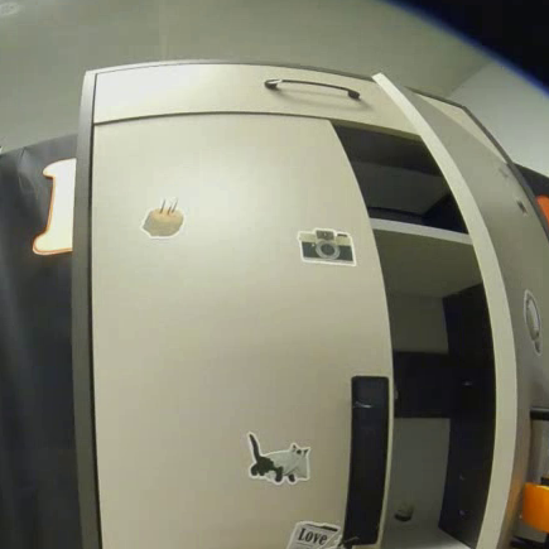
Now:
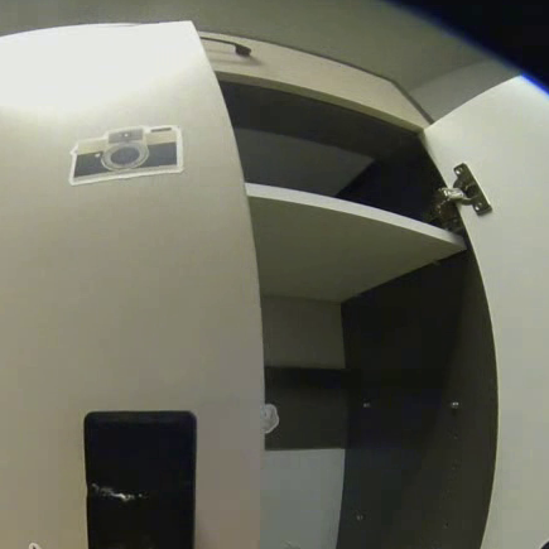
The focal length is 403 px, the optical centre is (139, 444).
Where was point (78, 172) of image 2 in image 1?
[305, 254]
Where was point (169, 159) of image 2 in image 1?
[349, 257]
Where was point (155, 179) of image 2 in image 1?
[344, 269]
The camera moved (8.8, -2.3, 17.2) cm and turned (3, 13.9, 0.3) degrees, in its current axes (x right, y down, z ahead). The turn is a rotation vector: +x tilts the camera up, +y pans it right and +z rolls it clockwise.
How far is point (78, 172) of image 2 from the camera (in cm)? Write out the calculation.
In image 1: (305, 254)
Lens distortion: too large to triangulate
Estimated depth ≈ 13.0 cm
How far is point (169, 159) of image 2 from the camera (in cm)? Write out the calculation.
In image 1: (349, 257)
Lens distortion: too large to triangulate
Estimated depth ≈ 12.3 cm
